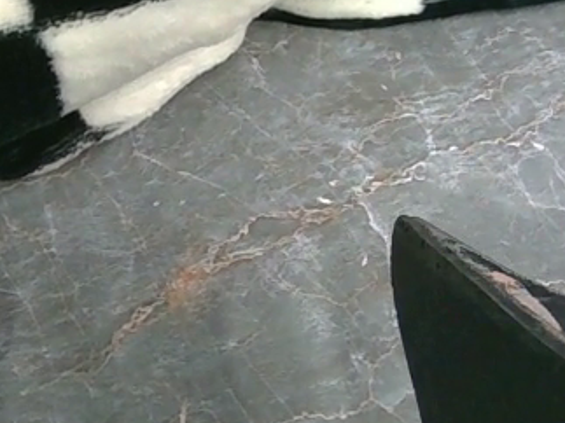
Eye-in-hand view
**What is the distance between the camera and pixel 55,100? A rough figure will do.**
Approximately 17 centimetres.

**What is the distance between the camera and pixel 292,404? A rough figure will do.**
Approximately 21 centimetres.

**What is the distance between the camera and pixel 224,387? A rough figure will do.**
Approximately 20 centimetres.

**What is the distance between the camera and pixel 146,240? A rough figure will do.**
Approximately 22 centimetres.

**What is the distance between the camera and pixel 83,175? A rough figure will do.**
Approximately 22 centimetres.

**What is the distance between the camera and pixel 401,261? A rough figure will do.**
Approximately 15 centimetres.

